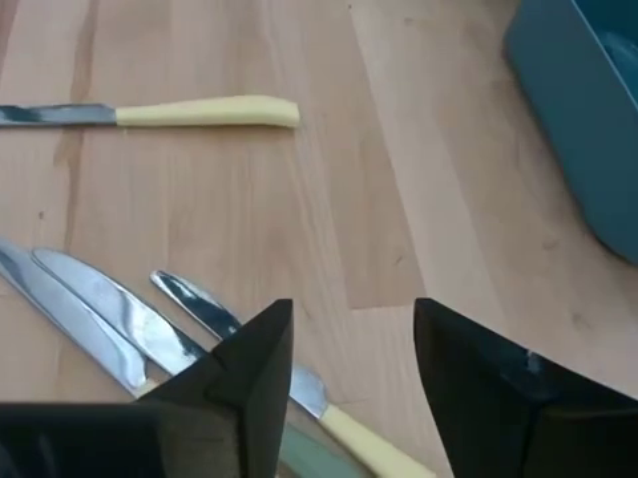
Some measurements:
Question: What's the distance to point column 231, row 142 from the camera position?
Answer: I'd estimate 10.1 inches.

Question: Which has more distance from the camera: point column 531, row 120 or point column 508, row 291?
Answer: It's point column 531, row 120.

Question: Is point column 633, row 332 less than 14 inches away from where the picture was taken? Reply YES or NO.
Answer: YES

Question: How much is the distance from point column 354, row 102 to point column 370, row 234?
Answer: Roughly 4.0 inches.

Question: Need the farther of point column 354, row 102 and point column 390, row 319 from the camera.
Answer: The more distant is point column 354, row 102.

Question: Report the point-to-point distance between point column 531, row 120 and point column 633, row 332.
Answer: Estimated: 6.6 inches.

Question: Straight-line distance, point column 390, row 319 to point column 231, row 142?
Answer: I'd say 5.4 inches.

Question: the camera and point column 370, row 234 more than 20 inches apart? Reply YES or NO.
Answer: NO

